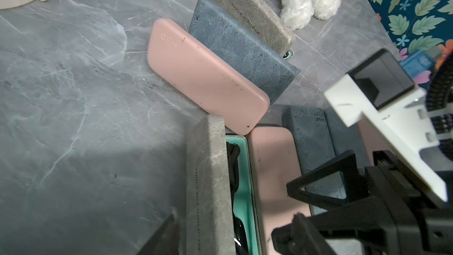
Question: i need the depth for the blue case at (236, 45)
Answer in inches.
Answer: Roughly 10.0in.

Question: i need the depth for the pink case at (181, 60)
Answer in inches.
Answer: Roughly 8.8in.

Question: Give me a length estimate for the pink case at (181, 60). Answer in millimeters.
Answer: around 163mm

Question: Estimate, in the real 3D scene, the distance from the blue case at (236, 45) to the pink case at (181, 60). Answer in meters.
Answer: Straight line: 0.077m.

